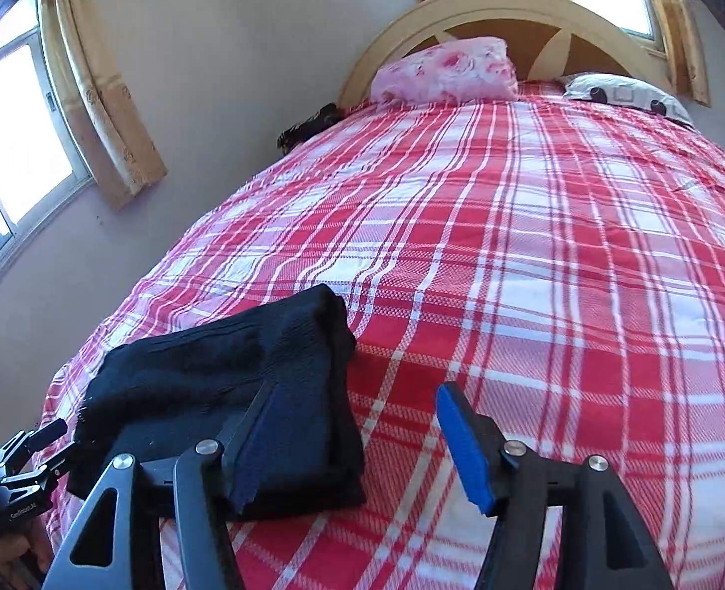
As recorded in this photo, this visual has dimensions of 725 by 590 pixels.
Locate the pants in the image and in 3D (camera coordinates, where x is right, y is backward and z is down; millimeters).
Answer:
(236, 362), at (-90, -203, 48)

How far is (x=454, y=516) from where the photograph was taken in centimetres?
12.3

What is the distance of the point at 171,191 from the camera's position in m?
1.204

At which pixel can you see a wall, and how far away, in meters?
(206,113), 1.231 meters

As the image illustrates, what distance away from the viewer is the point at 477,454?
71 millimetres

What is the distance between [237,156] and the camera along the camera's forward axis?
1461 mm

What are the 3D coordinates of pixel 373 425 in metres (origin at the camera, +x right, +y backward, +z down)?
(0.007, -0.177, 0.081)

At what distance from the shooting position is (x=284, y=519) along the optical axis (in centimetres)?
14.3

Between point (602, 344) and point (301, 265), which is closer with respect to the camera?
point (602, 344)

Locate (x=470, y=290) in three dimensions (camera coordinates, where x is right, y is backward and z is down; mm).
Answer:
(86, -234, -4)

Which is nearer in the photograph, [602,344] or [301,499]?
[301,499]

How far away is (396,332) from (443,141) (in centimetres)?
48.4

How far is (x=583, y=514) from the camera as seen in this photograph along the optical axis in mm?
44

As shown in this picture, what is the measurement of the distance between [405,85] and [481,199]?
33.82 inches

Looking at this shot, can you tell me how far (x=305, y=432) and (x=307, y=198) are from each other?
40.7 centimetres

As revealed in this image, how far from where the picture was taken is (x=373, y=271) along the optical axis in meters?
0.284

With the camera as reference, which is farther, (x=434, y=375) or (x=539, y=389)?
(x=434, y=375)

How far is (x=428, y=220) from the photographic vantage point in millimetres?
323

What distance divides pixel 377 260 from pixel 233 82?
5.529ft
